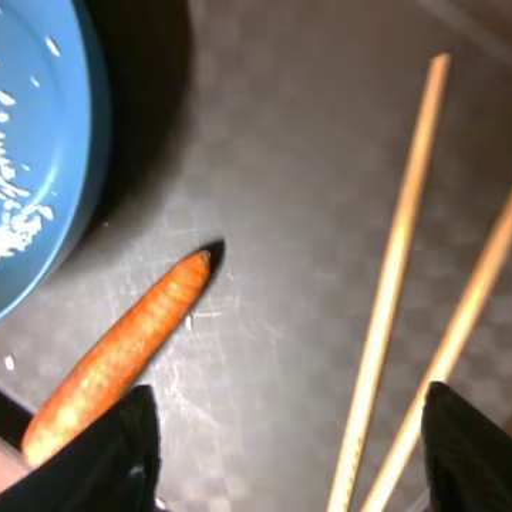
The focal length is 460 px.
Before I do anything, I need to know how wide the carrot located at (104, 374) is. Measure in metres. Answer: 0.024 metres
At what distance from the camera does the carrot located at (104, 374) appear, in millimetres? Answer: 208 millimetres
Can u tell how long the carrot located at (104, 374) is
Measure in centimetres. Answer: 13.0 centimetres
